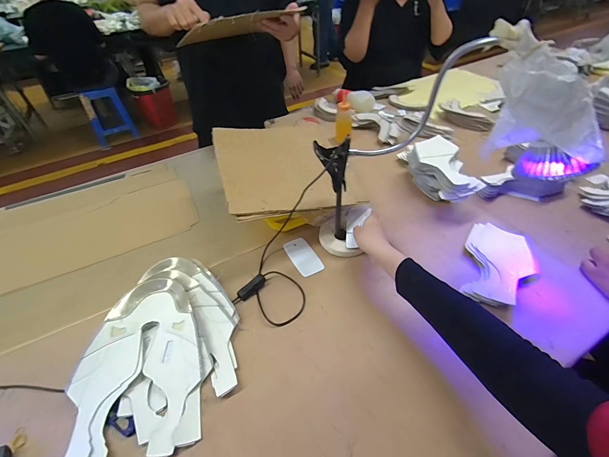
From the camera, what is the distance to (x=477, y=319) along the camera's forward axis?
392 millimetres

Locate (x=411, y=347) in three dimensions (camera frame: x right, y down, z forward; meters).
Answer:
(0.176, 0.196, 0.486)

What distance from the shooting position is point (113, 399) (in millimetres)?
441

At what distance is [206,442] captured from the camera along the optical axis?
407 millimetres

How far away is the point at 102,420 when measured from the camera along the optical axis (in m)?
0.425

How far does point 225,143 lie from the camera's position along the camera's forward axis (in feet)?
2.207

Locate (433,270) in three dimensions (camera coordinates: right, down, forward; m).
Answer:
(0.242, 0.079, 0.554)

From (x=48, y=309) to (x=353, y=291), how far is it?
0.608m

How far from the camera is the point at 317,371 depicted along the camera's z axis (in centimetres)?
46.7

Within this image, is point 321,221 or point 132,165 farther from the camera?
point 132,165

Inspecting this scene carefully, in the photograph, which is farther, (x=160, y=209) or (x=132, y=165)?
(x=132, y=165)

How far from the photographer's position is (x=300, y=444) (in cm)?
39.9

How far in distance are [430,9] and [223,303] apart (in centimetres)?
124.5

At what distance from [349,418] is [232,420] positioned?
6.60 inches

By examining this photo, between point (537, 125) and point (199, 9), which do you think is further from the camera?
point (199, 9)

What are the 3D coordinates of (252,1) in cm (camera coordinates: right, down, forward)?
(-15.4, -67.2, 87.7)

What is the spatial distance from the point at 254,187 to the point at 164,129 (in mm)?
2122

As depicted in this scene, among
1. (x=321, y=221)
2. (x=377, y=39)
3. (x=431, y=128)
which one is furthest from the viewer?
(x=377, y=39)

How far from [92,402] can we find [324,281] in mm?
408

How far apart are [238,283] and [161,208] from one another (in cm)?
37.4

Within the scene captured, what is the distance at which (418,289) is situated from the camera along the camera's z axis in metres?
0.447

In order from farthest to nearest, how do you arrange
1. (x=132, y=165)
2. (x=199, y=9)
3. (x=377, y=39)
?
(x=132, y=165)
(x=377, y=39)
(x=199, y=9)

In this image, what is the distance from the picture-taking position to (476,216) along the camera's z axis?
635mm
